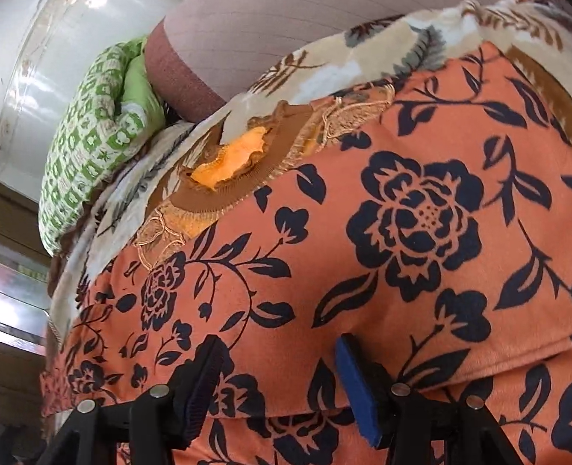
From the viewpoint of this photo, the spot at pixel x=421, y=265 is 0.107 metres away.
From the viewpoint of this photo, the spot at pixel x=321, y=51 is 0.275 metres away.
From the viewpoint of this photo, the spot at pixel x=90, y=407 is 0.052 metres away.
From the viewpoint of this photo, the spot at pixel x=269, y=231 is 0.161 metres away.
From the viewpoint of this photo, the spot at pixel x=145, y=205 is 0.327 metres away.
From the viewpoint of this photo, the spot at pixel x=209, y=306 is 0.161 metres away.
